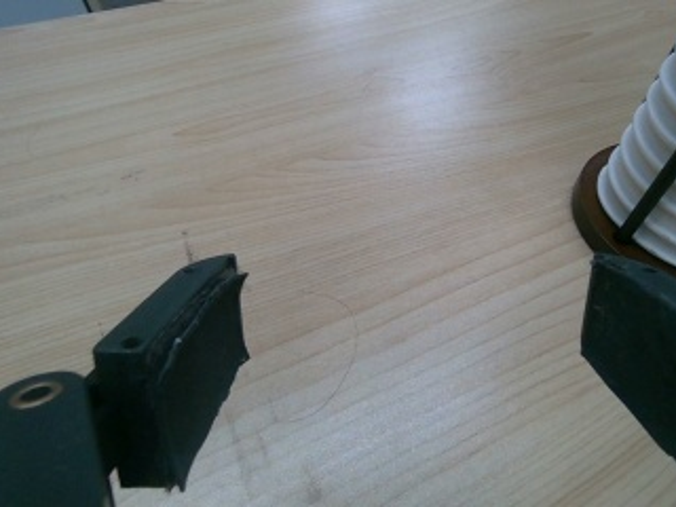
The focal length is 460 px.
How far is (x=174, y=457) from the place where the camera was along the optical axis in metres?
0.072

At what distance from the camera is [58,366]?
0.631 ft

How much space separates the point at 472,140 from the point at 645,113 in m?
0.096

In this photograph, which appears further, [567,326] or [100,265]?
[100,265]

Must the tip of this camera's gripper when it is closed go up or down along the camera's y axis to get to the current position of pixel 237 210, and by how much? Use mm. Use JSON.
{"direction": "up", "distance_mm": 29}

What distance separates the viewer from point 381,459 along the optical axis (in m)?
0.168

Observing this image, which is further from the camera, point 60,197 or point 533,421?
point 60,197

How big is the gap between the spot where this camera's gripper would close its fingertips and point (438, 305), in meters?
0.100

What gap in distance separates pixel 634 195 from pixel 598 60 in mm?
178

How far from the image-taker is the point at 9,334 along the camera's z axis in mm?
202

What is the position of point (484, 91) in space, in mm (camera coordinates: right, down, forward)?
(99, -109, 301)

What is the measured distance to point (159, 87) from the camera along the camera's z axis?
30.9cm

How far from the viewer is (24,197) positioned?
0.250m

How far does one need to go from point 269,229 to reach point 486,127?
0.150 metres

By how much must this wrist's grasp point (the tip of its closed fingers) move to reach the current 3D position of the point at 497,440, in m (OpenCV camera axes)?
(0.044, 0.065, 0.059)

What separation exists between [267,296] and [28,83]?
0.794 feet

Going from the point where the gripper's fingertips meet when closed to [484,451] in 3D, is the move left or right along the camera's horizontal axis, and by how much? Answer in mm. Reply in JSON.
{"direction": "right", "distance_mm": 38}

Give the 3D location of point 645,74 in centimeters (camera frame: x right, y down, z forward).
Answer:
(22.0, -12.8, 31.3)

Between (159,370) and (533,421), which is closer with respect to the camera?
(159,370)

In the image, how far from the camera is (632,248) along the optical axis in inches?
8.21

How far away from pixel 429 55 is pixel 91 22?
0.265 meters

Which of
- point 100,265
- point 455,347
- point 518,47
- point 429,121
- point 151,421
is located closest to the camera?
point 151,421

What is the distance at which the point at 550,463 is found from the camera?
0.165m

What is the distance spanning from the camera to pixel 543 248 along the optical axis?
0.224 m

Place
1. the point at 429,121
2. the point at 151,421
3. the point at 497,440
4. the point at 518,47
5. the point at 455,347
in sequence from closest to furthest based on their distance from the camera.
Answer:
the point at 151,421 < the point at 497,440 < the point at 455,347 < the point at 429,121 < the point at 518,47

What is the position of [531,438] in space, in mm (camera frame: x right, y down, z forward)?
(74, 71, 171)

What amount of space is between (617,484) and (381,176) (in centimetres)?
17.7
